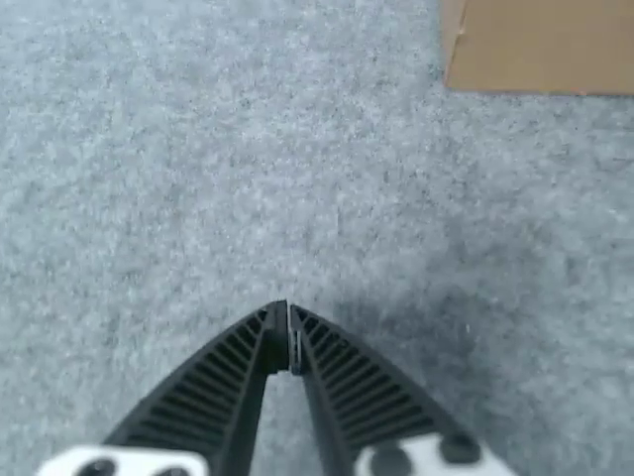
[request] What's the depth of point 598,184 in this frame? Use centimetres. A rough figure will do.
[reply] 20 centimetres
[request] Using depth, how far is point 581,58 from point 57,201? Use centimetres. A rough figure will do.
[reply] 25 centimetres
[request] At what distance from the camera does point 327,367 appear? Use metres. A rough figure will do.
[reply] 0.10 metres
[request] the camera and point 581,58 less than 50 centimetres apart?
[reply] yes
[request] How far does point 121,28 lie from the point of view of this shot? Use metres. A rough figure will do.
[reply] 0.27 metres
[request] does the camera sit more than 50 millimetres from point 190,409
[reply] yes
